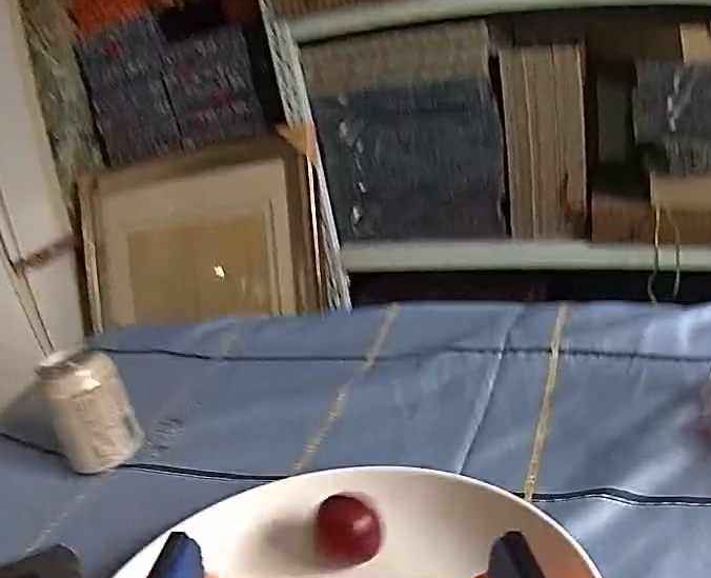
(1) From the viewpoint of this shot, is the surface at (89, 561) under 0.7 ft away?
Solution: No
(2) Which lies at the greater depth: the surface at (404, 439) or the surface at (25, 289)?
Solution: surface at (25, 289)
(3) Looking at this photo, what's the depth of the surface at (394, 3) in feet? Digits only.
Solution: 3.9
